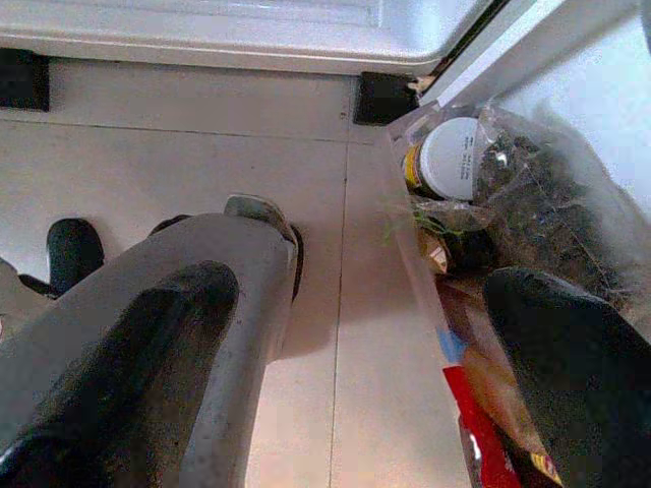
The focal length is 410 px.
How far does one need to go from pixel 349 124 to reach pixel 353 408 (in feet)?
1.362

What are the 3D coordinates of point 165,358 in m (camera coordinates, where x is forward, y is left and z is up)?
(0.067, 0.026, -0.019)

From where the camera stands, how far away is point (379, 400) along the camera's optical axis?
24.29 inches

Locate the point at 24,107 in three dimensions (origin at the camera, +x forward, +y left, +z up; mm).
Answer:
(549, 397, 175)

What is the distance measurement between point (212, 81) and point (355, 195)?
250 millimetres

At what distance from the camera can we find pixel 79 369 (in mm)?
62

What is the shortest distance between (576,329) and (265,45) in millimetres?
513

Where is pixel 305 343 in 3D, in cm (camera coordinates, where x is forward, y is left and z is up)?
(60.8, 2.7, -15.3)

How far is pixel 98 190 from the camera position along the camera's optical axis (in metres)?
0.568

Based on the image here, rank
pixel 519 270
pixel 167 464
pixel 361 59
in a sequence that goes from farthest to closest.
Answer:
pixel 361 59
pixel 519 270
pixel 167 464

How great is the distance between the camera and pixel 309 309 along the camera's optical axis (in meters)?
0.604

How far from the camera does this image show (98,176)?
1.860 feet

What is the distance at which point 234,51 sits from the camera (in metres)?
0.519

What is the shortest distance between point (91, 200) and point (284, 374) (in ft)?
1.204

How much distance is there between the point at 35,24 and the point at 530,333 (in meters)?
0.612

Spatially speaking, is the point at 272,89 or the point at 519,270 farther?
the point at 272,89

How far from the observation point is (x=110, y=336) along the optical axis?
0.222 ft

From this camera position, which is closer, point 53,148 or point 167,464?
point 167,464

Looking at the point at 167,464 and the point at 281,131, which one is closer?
the point at 167,464

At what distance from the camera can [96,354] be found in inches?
2.53

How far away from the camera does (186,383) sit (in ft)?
0.254

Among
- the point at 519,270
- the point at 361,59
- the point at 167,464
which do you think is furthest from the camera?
the point at 361,59

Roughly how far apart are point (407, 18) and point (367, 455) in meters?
0.598
